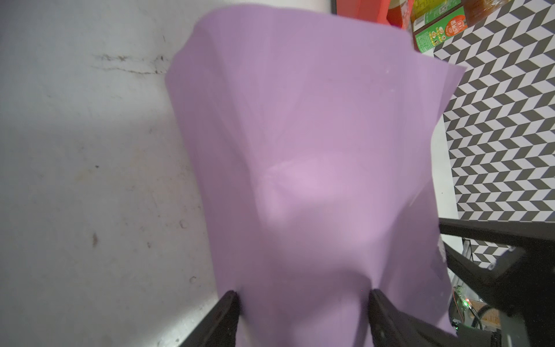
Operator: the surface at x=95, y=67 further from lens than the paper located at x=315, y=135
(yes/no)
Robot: Yes
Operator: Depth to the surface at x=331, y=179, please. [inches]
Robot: Around 2.7 inches
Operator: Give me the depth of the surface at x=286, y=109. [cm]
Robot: Around 6.2 centimeters
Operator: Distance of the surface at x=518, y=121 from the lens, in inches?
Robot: Around 19.0 inches
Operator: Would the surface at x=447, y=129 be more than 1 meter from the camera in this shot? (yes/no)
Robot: No
